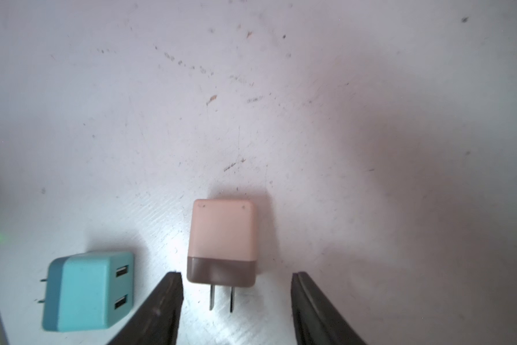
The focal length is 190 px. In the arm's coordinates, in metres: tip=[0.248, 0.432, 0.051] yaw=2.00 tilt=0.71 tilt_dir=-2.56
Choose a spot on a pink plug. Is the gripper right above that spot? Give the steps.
Pink plug: at (223, 234)
Spot straight below the gripper: (245, 277)
Error right in the picture: about -0.012 m
Error up in the picture: about 0.021 m
Picture right, in the arm's axes = (cos(yaw), sin(yaw)) = (cos(2.00), sin(2.00)) = (-0.416, 0.909)
Picture up, in the arm's axes = (-sin(yaw), cos(yaw)) = (-0.909, -0.416)
Move = error right * picture right + error up * picture up = -0.012 * (-0.416, 0.909) + 0.021 * (-0.909, -0.416) = (-0.014, -0.020) m
New position = tip + move = (0.248, 0.432) + (-0.014, -0.020) = (0.234, 0.412) m
Length of the move = sqrt((-0.014)^2 + (-0.020)^2) = 0.024 m
Lined up (within 0.02 m)? 0.024 >= 0.02, so no
